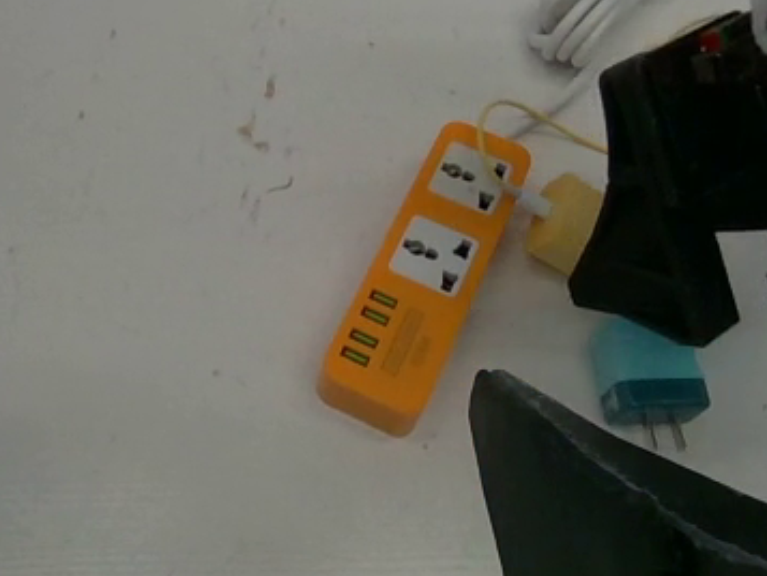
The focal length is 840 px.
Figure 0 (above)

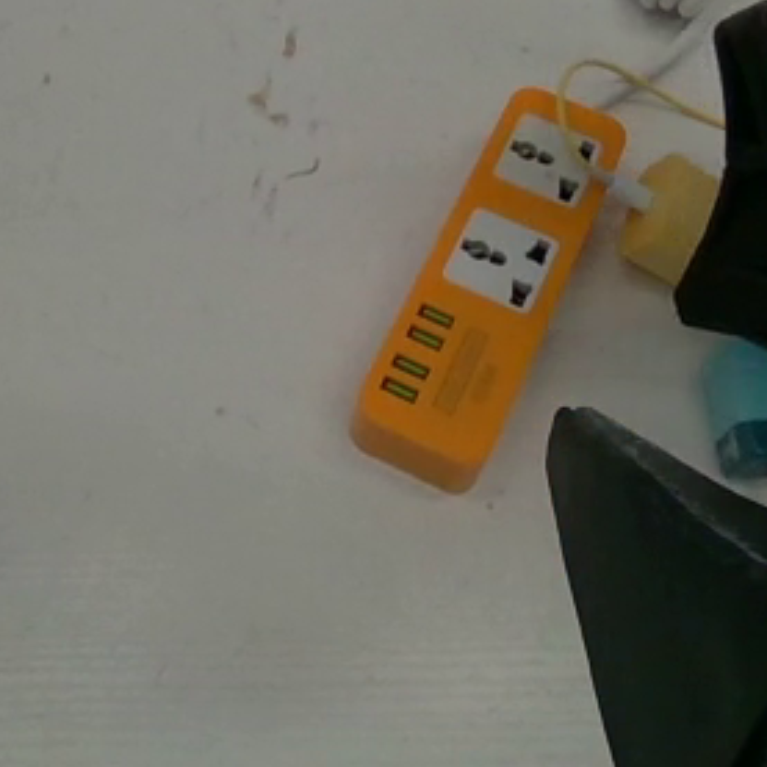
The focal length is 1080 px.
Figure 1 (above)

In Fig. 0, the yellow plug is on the right.
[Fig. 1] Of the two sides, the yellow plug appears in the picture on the right.
